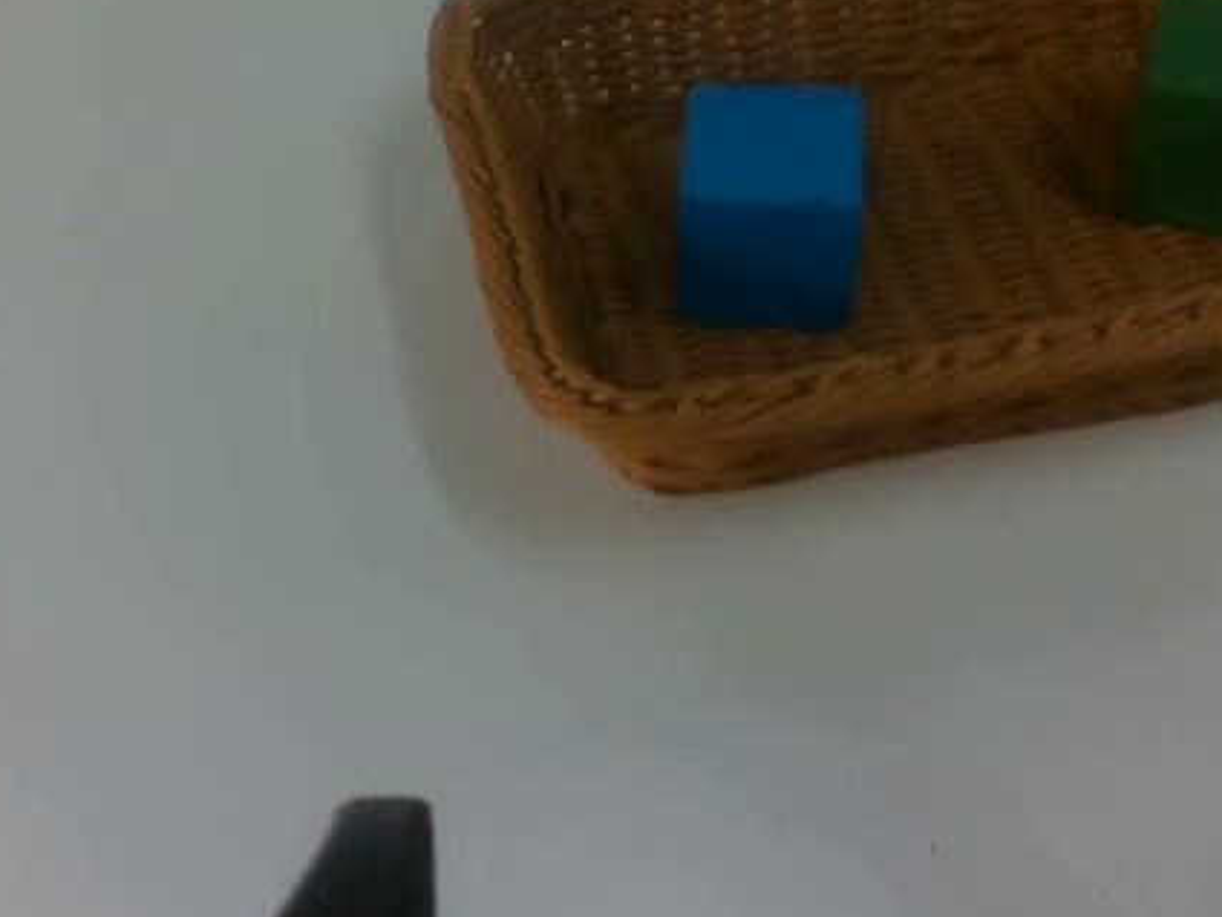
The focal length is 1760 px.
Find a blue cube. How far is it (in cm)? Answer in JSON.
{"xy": [773, 165], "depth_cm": 48.7}
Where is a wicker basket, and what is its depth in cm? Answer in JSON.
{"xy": [984, 1], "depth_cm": 57.3}
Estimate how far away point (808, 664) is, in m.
0.457
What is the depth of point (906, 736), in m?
0.441
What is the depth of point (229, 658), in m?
0.469
